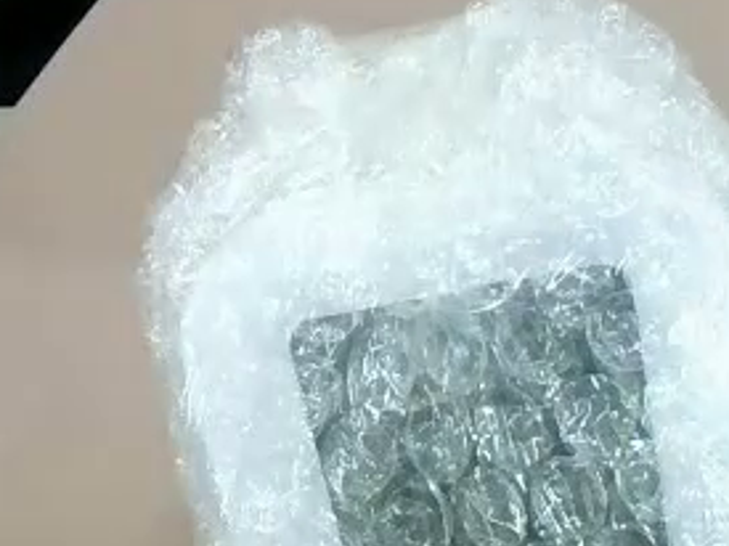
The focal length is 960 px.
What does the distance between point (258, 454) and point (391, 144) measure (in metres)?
0.04

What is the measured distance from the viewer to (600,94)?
0.10m

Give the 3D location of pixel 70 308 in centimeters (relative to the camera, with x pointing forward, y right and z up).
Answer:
(44.3, -14.1, -1.5)

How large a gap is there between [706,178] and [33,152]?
1.325 feet

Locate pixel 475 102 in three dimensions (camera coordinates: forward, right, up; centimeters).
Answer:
(10.4, 1.2, 1.9)

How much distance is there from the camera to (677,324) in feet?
0.33

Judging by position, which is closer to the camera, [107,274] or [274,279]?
[274,279]

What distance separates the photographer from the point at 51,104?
17.59 inches

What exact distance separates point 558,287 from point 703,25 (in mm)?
342

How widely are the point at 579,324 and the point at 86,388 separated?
376mm

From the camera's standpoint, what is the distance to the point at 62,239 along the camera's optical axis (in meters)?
0.45

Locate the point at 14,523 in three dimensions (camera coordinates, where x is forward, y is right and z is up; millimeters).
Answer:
(448, -178, -121)

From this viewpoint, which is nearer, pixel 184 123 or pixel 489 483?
pixel 489 483

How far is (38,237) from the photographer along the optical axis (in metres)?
0.45

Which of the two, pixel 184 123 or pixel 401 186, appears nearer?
pixel 401 186

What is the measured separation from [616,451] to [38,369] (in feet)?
1.28

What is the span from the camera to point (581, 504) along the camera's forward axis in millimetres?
106

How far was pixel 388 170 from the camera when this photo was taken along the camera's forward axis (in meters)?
0.10

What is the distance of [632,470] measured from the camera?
0.345 feet

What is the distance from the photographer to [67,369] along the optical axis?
0.44 metres
